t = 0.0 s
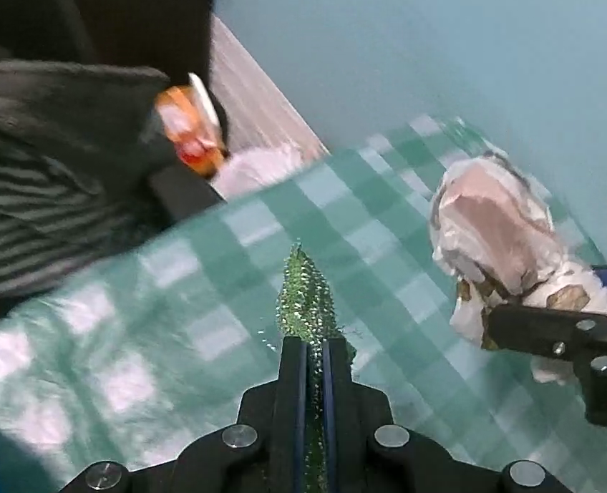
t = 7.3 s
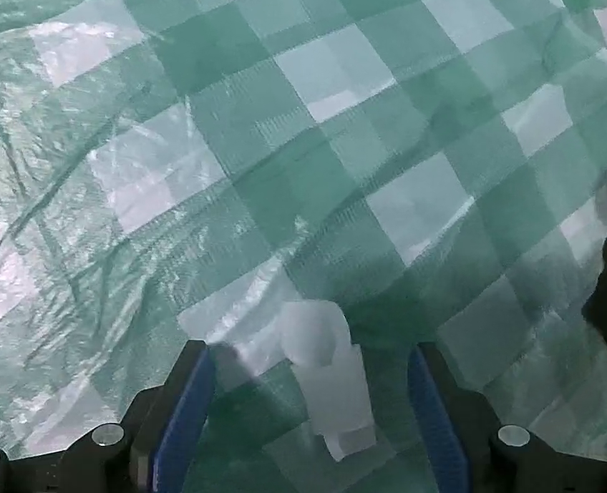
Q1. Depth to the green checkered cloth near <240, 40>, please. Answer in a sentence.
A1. It's 5.5 inches away.

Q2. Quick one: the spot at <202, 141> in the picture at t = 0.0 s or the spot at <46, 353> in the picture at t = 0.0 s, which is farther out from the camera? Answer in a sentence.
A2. The farther one is the spot at <202, 141> in the picture at t = 0.0 s.

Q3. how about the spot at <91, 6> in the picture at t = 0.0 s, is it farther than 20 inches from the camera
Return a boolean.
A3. True

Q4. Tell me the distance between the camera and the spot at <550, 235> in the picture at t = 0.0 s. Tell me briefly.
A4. Roughly 6.3 inches from the viewpoint.

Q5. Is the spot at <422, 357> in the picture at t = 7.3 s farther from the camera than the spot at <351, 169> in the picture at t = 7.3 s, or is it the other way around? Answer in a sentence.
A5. The more distant is the spot at <351, 169> in the picture at t = 7.3 s.

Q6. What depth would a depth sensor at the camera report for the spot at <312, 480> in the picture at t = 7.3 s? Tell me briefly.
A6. About 5.2 inches.

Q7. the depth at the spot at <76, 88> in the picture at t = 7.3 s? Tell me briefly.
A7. About 5.0 inches.

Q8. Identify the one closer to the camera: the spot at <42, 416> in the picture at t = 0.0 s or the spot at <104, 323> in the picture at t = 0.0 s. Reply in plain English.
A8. Looks like the spot at <42, 416> in the picture at t = 0.0 s.

